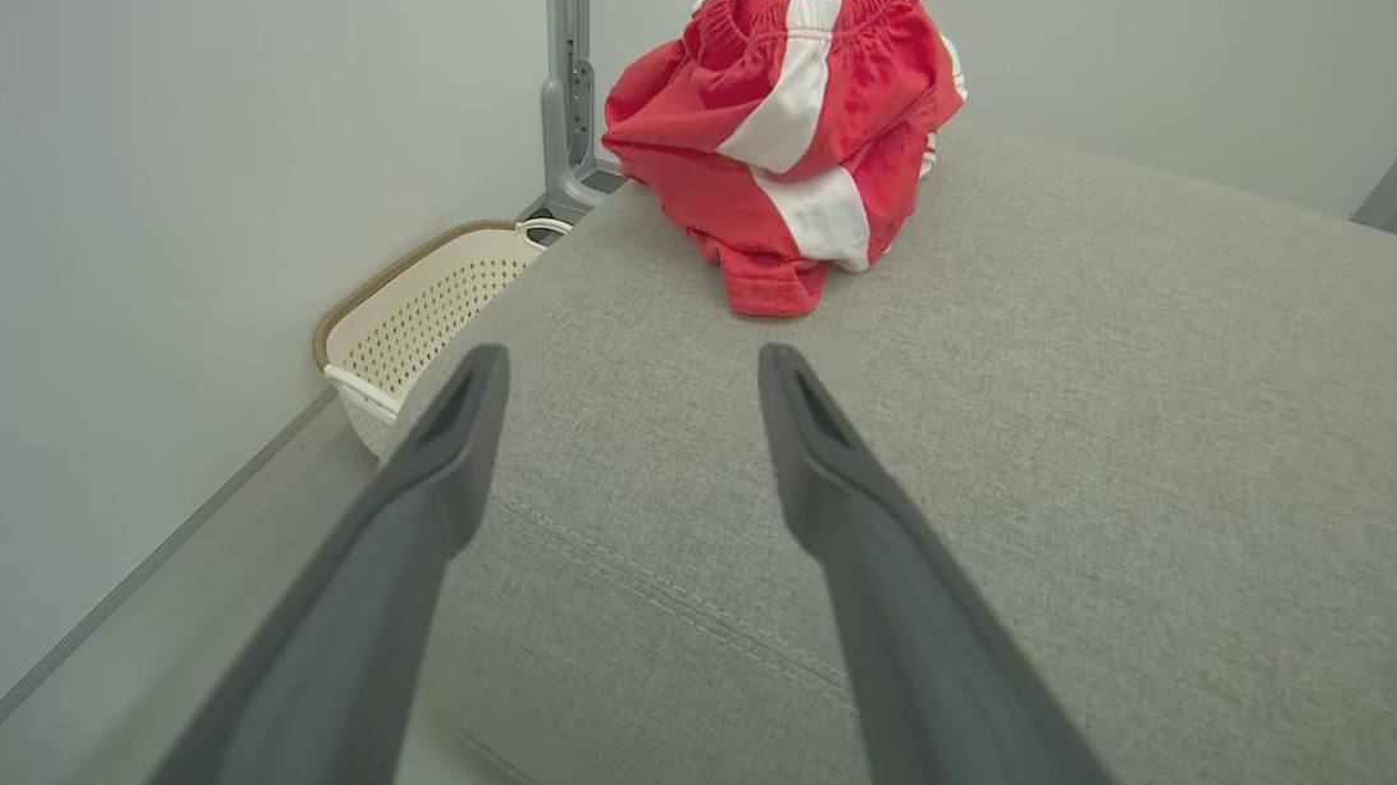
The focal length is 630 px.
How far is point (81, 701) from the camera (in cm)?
44.5
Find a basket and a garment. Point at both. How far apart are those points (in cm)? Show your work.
Basket: pixel (422, 310), depth ≈ 71.6 cm
Garment: pixel (792, 131), depth ≈ 26.0 cm
Gap across the image ≈ 29.9 cm
Depth gap = 71.6 - 26.0 = 45.6 cm
Total distance = √(gap across the image² + depth gap²) = √(29.9² + 45.6²) = 54.5 cm
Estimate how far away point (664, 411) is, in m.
0.267
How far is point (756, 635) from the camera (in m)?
0.219
